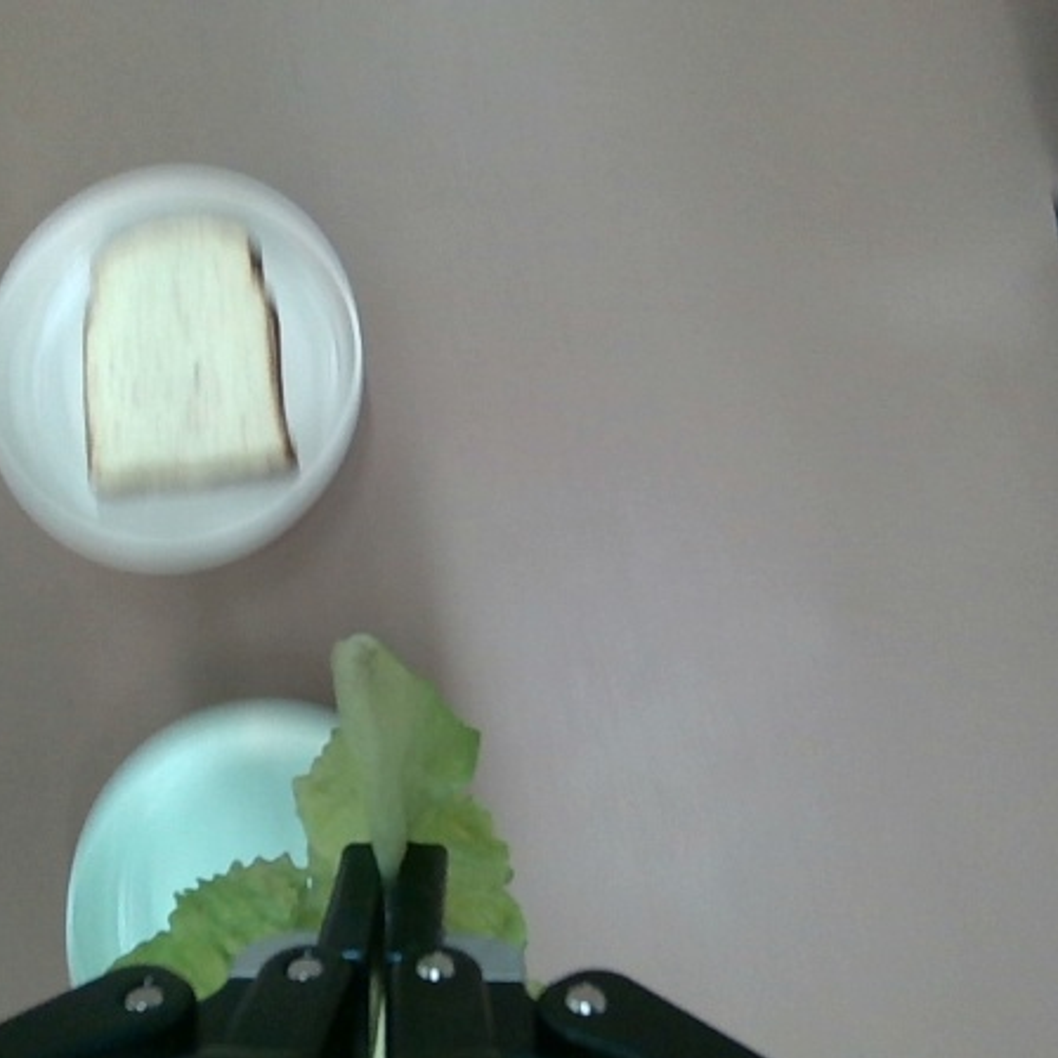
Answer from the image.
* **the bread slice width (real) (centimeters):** 10.3
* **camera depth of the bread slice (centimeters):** 47.8
